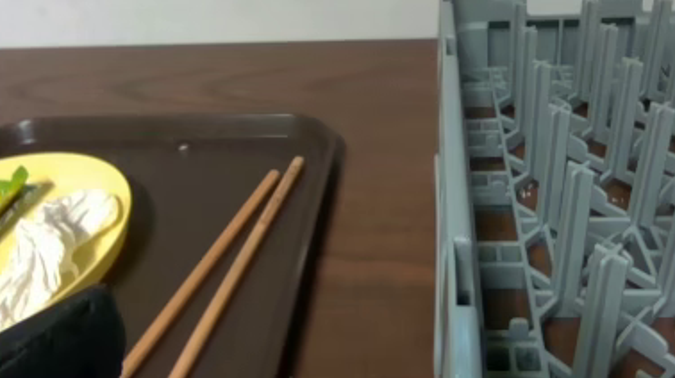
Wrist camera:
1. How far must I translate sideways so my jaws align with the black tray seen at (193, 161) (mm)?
left 153 mm
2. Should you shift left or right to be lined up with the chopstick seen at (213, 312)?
left
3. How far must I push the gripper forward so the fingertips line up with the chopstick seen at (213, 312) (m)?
approximately 0.160 m
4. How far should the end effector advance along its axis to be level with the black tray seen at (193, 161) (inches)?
approximately 12.1 in
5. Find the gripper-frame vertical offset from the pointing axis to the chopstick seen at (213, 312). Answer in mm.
down 144 mm
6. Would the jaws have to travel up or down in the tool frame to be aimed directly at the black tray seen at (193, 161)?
down
